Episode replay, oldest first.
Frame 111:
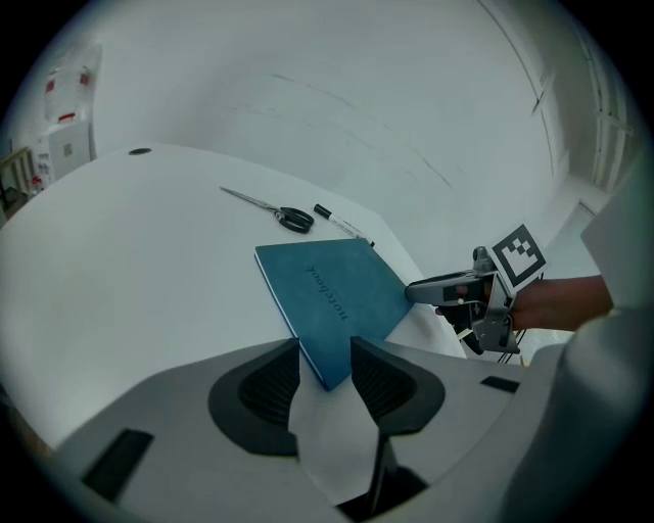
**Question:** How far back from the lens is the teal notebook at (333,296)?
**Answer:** I'd say 5.8in.

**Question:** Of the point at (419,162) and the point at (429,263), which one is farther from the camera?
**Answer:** It's the point at (429,263).

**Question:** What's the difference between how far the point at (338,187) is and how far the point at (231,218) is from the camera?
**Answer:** That's about 18.2in.

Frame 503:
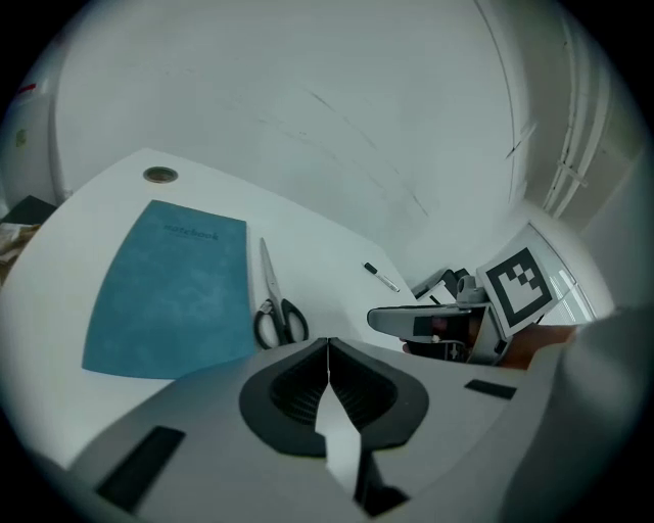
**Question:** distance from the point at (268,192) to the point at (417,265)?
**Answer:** Roughly 59.6in in a straight line.

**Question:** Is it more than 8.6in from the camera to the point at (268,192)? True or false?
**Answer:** true

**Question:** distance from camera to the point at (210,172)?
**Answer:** Maybe 10.9in.

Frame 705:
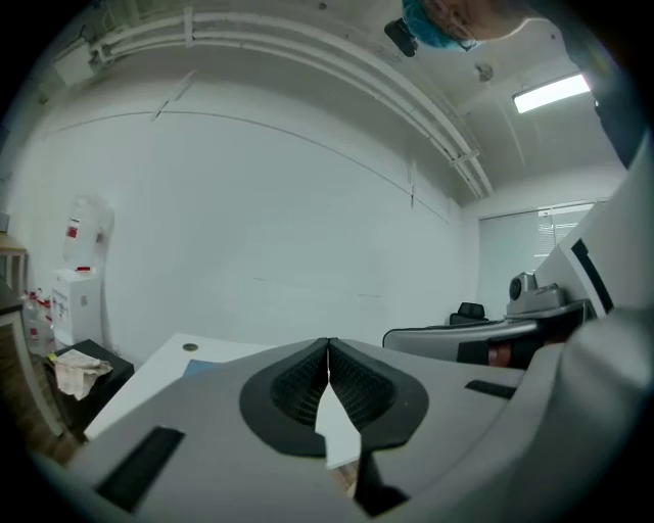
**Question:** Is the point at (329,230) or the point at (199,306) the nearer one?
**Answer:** The point at (199,306).

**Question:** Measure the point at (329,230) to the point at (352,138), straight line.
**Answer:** Estimated: 36.1in.

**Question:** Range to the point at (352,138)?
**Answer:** Estimated at 45.4in.

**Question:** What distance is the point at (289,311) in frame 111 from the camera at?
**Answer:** It's roughly 5.3in from the lens.

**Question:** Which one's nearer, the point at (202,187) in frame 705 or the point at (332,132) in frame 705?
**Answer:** The point at (202,187) in frame 705 is nearer.

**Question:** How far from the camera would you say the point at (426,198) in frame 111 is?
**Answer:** I'd estimate 28.0in.

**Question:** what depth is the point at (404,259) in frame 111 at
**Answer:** Somewhere near 14.5in.

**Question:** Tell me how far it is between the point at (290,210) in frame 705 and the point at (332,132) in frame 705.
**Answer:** Approximately 32.5in.

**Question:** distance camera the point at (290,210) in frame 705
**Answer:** About 37.4in from the camera.

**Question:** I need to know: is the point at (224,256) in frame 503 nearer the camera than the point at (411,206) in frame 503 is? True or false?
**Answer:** true

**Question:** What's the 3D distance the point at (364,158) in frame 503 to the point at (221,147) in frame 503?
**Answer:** Roughly 21.3in in a straight line.

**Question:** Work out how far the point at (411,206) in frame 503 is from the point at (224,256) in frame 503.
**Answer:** Close to 38.5in.

